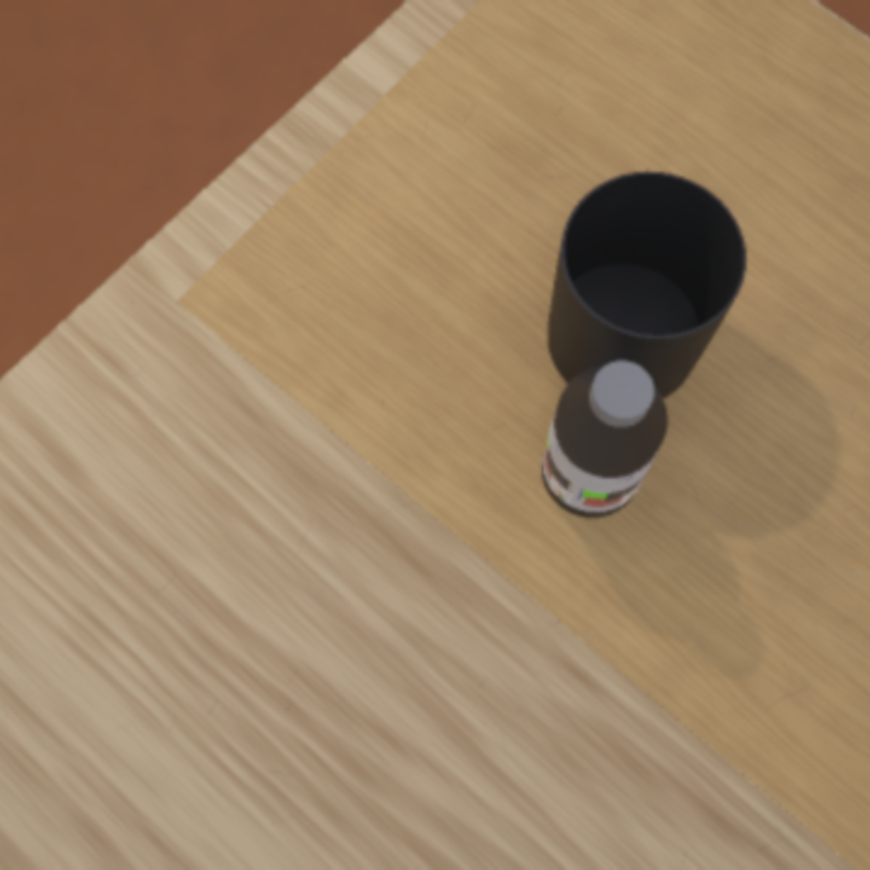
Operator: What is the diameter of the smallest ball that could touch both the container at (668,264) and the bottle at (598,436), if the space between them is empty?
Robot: 1.0 centimeters
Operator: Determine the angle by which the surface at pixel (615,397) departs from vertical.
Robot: 89°
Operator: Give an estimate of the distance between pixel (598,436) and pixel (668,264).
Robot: 17.4 centimeters
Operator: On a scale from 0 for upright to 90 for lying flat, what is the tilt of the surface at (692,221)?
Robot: 1°
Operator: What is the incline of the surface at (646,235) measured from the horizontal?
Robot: 88°
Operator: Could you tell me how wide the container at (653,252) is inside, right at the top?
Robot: 9.5 centimeters
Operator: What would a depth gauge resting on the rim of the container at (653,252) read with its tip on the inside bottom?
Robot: 10.5 centimeters
